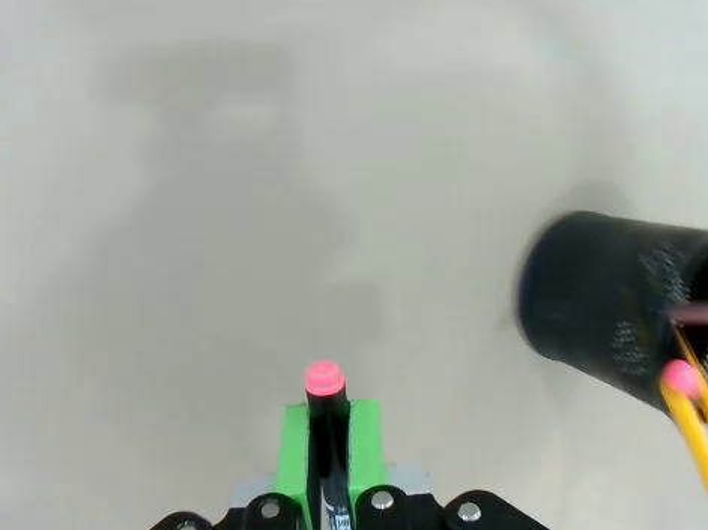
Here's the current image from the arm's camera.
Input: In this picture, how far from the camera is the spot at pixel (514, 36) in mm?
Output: Roughly 240 mm.
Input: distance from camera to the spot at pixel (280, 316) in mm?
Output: Roughly 232 mm.
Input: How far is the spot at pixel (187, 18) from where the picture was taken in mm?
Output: Roughly 199 mm.
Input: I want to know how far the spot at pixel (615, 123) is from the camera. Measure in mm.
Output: Roughly 266 mm.
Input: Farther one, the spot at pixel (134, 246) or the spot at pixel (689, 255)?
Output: The spot at pixel (134, 246).
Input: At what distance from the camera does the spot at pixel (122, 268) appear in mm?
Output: Roughly 209 mm.
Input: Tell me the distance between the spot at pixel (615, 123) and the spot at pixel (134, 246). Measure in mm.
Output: Roughly 247 mm.
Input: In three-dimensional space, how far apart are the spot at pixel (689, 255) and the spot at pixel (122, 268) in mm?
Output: Roughly 222 mm.
